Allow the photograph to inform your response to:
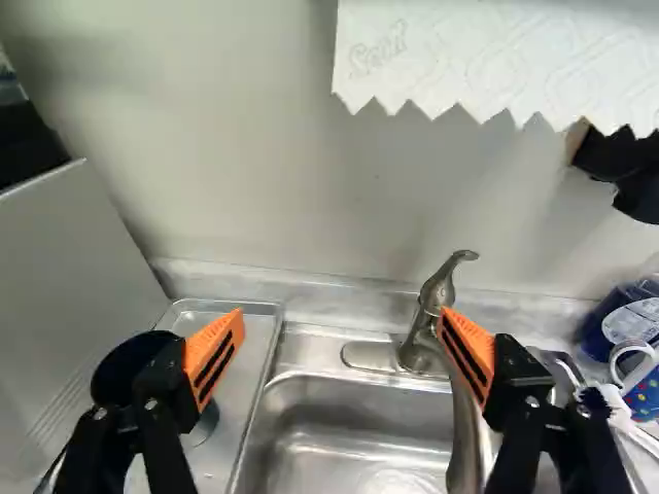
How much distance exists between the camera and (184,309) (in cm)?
51.3

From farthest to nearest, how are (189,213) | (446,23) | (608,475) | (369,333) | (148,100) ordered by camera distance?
(369,333) → (189,213) → (148,100) → (446,23) → (608,475)

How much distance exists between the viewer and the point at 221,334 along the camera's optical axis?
0.150 m

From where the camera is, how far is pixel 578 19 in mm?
111

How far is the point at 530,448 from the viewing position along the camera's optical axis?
0.087 metres

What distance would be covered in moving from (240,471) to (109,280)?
323mm

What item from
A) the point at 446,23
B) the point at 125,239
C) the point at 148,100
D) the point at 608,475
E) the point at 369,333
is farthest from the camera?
the point at 369,333

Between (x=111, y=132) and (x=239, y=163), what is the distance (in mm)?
193

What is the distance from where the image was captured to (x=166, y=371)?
110 millimetres

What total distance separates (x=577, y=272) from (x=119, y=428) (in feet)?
1.999

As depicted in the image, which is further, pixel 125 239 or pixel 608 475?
pixel 125 239

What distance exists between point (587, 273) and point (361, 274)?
1.306 feet

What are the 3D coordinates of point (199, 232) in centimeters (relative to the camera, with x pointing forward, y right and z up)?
(45.6, -25.9, 4.7)

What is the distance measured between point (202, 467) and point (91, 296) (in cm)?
27.6

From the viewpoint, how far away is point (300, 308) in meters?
0.514

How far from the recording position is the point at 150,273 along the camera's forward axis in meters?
0.433

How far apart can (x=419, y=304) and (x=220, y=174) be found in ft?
1.180

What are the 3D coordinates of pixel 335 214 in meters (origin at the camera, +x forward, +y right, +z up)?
(0.404, -0.006, 0.070)

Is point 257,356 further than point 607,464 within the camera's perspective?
Yes

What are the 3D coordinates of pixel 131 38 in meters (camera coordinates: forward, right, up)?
(0.281, -0.247, 0.261)

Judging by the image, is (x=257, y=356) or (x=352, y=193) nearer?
(x=352, y=193)

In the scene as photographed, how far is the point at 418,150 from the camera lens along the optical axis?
1.081ft

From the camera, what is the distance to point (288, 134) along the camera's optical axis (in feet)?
1.094
